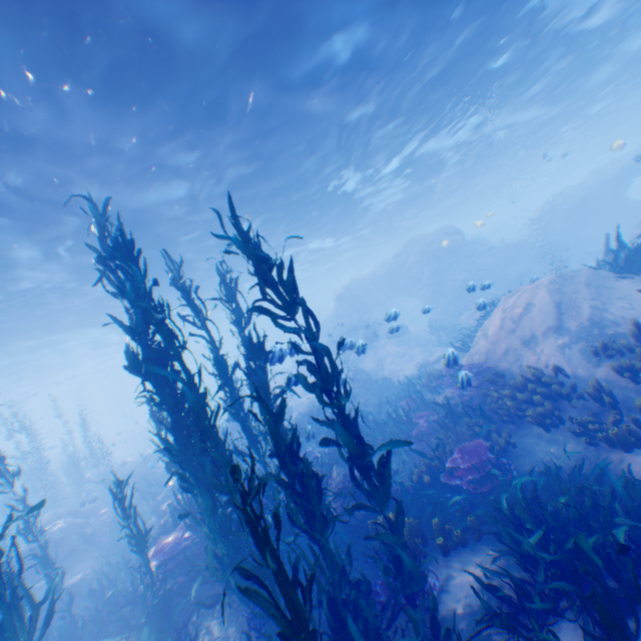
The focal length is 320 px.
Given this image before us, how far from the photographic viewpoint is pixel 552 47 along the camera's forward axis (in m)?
14.5

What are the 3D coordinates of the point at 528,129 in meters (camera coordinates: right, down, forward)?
(15.37, -14.11, 23.70)

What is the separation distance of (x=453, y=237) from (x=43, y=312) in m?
31.5

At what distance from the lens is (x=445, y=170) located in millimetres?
25016

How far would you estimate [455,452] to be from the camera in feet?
26.1

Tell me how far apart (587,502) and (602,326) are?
5.29 meters

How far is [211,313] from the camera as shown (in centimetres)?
4281

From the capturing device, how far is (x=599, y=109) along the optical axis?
26.0 meters

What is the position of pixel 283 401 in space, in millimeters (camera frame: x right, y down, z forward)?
(-532, 1174, 4668)

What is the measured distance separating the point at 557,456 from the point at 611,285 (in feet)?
18.0

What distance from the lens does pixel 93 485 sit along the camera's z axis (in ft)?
78.4

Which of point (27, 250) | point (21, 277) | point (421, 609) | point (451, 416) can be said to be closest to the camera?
point (421, 609)

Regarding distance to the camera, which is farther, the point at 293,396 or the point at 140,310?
the point at 293,396

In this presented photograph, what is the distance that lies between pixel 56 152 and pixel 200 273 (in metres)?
15.8

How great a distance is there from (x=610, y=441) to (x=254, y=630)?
7676 mm

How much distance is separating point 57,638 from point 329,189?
2141 cm

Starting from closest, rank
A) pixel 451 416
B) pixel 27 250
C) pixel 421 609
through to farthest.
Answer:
pixel 421 609, pixel 451 416, pixel 27 250

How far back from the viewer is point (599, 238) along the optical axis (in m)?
27.4

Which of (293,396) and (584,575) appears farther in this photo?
(293,396)

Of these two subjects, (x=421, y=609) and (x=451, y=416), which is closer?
(x=421, y=609)

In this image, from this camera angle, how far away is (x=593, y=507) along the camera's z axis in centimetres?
558

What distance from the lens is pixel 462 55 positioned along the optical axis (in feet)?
40.8

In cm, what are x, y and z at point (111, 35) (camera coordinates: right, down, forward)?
(-455, -621, 698)
